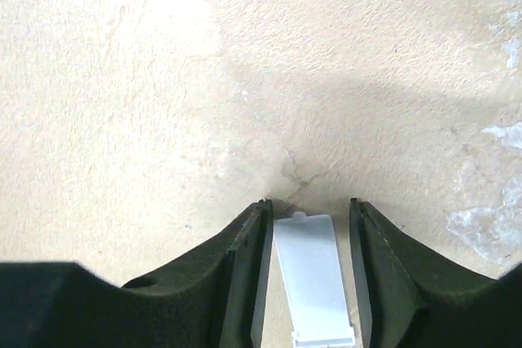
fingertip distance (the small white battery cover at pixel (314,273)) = 3.6 centimetres.
